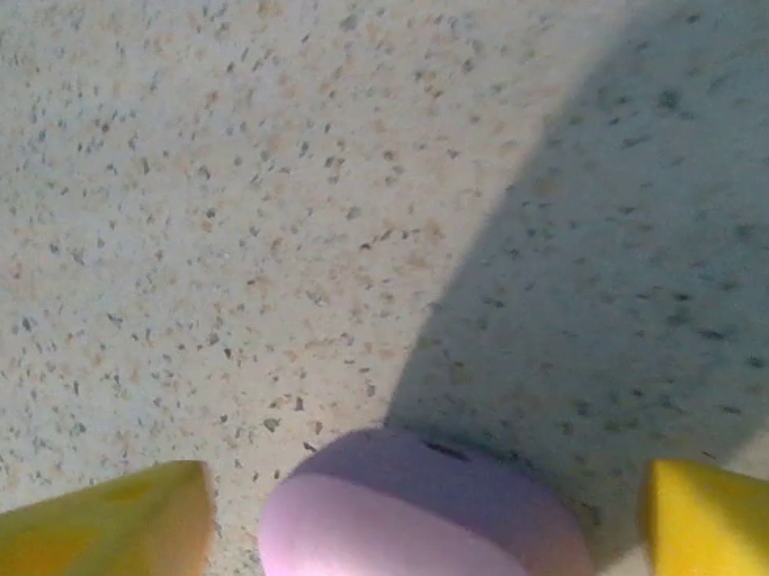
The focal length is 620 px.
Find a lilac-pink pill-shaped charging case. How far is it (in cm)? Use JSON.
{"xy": [423, 542], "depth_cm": 9.2}
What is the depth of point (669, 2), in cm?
10.8
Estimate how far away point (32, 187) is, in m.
0.188
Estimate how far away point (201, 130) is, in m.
0.157
